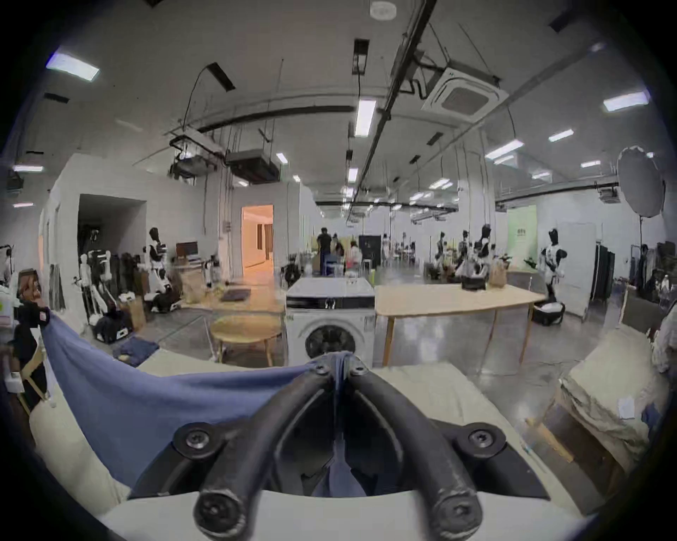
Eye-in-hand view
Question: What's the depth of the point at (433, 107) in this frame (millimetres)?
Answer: approximately 2150 millimetres

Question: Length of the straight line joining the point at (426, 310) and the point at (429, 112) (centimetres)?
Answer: approximately 632.3 centimetres

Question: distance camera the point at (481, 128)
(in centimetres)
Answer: approximately 454.2 centimetres

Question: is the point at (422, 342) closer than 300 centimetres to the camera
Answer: yep

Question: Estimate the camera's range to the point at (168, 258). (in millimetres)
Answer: approximately 3975 millimetres

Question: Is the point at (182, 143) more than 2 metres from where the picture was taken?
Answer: yep

